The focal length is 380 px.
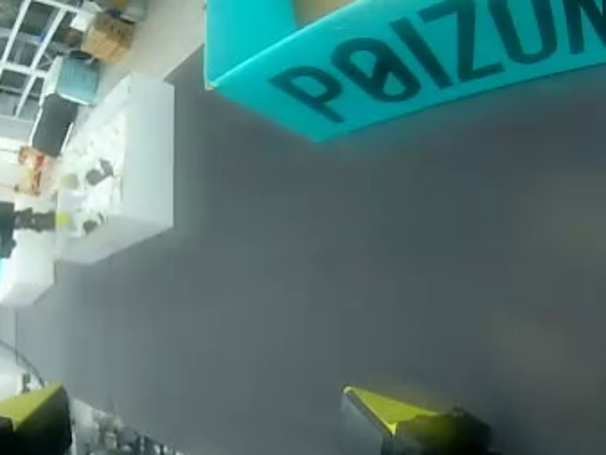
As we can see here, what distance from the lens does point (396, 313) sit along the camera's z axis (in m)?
0.345

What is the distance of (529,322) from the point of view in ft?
0.875

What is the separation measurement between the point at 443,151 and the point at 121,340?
65.5 centimetres

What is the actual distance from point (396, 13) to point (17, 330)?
6.321ft

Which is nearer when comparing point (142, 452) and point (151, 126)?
point (151, 126)

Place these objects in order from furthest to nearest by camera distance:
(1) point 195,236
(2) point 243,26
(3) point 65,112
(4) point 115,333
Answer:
(3) point 65,112 > (4) point 115,333 > (1) point 195,236 > (2) point 243,26

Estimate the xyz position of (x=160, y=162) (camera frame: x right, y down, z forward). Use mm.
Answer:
(-235, -112, 601)

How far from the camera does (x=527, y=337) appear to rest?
265 millimetres

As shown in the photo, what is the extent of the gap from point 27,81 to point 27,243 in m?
3.897

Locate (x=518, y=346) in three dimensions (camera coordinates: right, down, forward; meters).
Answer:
(0.185, 0.090, 0.268)

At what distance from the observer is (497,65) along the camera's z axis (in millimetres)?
272

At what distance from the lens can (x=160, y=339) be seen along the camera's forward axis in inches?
22.60

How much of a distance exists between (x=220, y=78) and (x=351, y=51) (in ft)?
0.374

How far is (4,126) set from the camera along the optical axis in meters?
3.581

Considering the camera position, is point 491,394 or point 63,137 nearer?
point 491,394

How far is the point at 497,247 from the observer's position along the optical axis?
0.973 ft

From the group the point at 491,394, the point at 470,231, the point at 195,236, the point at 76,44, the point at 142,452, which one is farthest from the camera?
the point at 76,44

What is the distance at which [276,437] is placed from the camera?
0.398 metres

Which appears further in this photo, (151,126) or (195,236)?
(151,126)

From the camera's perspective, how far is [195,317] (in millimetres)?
528

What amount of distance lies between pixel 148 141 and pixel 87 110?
1252mm

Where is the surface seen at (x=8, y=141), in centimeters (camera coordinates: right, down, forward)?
(-352.2, -116.4, 354.7)

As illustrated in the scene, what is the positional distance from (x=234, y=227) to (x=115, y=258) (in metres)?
0.372
